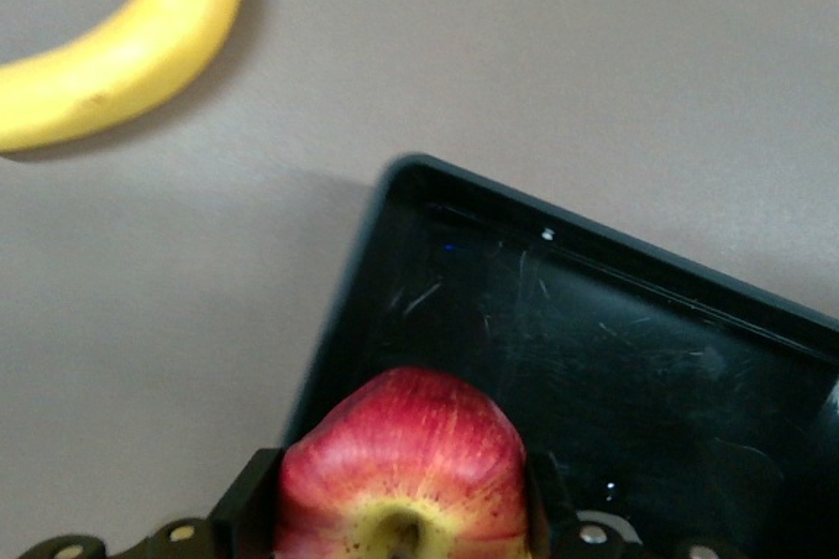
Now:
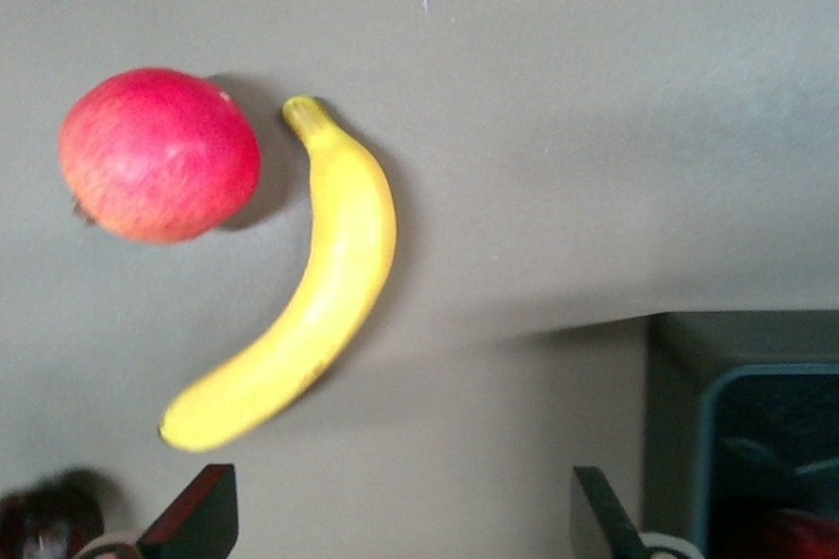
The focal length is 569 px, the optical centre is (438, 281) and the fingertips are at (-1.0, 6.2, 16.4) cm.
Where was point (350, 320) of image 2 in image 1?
[149, 65]
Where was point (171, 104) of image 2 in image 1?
out of view
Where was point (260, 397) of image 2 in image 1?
[32, 106]
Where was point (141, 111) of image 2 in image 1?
out of view
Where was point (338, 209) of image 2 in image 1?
out of view
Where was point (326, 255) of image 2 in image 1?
out of view
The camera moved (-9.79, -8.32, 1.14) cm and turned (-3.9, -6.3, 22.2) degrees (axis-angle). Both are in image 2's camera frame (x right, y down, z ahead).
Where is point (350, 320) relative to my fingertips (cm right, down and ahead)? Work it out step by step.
Match in image 1: (149, 65)
Lens distortion: small
With the camera's turn undone = (149, 65) rotated by (3.9, 6.3, -22.2) degrees = (153, 145)
Shift in x = 153 - 350 = -197 px
Pixels from centre = 153 - 438 = -285 px
Depth = (focal length * move right - pixels from centre * move ahead) / shift = (569 * (-9.79) - (-285) * 1.14) / (-197) = (-5570.51 - (-324.9)) / (-197) = -5245.61 / (-197) = 26.6 cm
Right of the camera = (x - centre x) * depth / focal length = (350 - 438) * 26.6 / 569 = -4.1 cm
Down from the camera = (y - centre y) * depth / focal length = (320 - 281) * 26.6 / 569 = 1.8 cm
From the fingertips = (right, down, depth) - fingertips = (-4.1, 1.8, 26.6) - (-1.0, 6.2, 16.4) = (-3.1, -4.4, 10.2) cm
Between the fingers? no
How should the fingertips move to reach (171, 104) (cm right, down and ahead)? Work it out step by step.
Match in image 1: out of view, so can't triangulate
Depth: about 22.4 cm
Right of the camera = (x - centre x) * depth / focal length = (171 - 438) * 22.4 / 569 = -10.5 cm
Down from the camera = (y - centre y) * depth / focal length = (104 - 281) * 22.4 / 569 = -7.0 cm
From the fingertips = (right, down, depth) - fingertips = (-10.5, -7.0, 22.4) - (-1.0, 6.2, 16.4) = (-9.5, -13.2, 6.0) cm
Between the fingers? no
